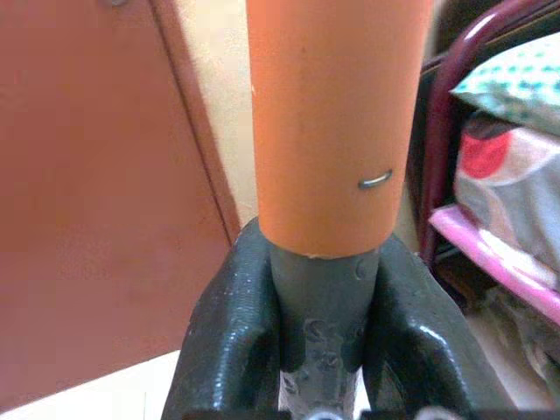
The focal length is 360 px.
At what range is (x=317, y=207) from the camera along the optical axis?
0.181 ft

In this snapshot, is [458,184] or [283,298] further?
[458,184]

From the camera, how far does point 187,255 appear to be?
2.894ft

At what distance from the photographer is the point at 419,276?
0.067 meters

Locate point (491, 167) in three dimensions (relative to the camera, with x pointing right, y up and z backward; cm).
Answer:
(39.3, 7.9, -66.7)

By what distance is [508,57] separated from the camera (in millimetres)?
613

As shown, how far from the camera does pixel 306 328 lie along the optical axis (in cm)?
6.6

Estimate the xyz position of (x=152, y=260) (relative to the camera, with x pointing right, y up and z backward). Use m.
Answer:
(-0.315, -0.123, -0.860)

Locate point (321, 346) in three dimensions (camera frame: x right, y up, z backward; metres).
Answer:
(0.007, -0.026, -0.068)

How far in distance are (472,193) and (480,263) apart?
0.143 meters

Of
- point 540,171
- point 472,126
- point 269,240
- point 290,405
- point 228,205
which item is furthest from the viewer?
point 228,205

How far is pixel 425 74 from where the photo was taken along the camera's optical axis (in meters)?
0.742

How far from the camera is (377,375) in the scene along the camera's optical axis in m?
0.069

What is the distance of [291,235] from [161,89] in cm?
72.3

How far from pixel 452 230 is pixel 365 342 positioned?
0.783 m

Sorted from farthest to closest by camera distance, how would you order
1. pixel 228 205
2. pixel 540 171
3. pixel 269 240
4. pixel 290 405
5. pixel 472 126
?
pixel 228 205
pixel 472 126
pixel 540 171
pixel 290 405
pixel 269 240

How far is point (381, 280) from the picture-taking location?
0.068 meters

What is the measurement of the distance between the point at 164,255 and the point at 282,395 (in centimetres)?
83.3

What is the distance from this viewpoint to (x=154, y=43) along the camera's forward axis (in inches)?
25.80

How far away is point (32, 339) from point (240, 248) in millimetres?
1035

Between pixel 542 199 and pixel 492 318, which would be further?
pixel 492 318

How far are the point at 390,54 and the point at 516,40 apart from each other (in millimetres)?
818

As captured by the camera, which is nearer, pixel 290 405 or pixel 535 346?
pixel 290 405
